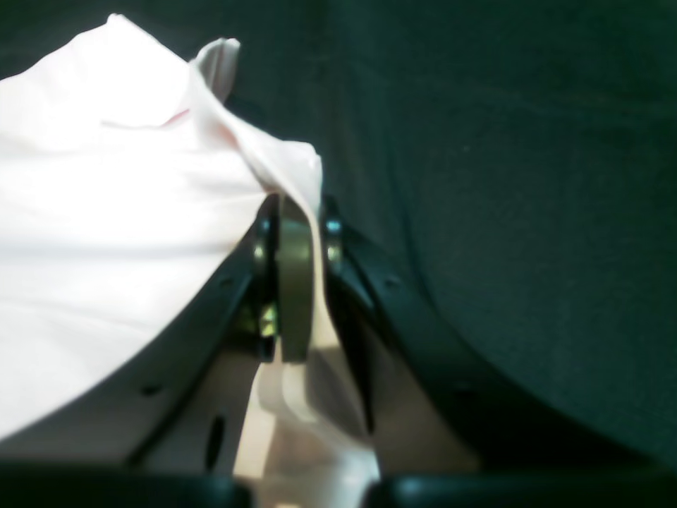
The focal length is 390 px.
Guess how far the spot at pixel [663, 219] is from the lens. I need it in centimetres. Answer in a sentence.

I'd estimate 19.7 centimetres.

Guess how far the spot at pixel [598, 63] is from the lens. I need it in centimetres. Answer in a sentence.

I'd estimate 21.7 centimetres.

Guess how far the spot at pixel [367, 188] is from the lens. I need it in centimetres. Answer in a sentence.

I'd estimate 20.4 centimetres.

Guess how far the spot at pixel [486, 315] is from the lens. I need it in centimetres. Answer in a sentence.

I'd estimate 19.1 centimetres.

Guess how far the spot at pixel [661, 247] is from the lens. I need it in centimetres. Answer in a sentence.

I'd estimate 19.4 centimetres.

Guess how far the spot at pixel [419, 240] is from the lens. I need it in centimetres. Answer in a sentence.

I'd estimate 19.8 centimetres.

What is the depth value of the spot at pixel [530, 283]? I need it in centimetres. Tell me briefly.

Approximately 19.3 centimetres.

